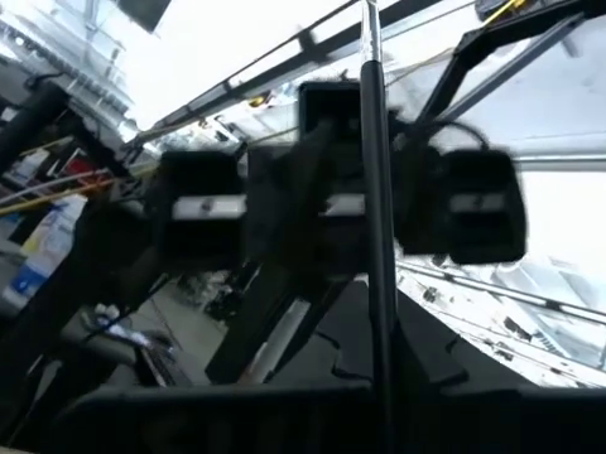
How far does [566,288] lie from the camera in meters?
3.738

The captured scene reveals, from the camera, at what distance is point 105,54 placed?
421.3 cm

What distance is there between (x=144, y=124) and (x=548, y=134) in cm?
384.7

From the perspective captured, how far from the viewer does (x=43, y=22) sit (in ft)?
13.906

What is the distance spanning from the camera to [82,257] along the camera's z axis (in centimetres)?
48.5

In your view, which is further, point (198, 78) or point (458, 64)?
point (198, 78)

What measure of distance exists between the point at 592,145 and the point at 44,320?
2.940 metres

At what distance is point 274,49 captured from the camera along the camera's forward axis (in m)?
2.371

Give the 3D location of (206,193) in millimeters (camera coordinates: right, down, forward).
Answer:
(-48, -17, 213)

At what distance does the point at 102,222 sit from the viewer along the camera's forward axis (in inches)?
18.84

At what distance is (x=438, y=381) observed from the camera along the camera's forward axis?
2.33 inches

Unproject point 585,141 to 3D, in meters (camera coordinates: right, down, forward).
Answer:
(1.819, -0.551, 2.462)

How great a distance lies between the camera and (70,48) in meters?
4.313

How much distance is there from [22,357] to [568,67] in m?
2.783

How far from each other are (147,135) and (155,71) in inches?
26.16

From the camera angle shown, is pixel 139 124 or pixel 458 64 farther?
pixel 139 124

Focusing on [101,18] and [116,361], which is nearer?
[116,361]

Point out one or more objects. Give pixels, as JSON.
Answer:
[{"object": "thin stick", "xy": [374, 189]}]
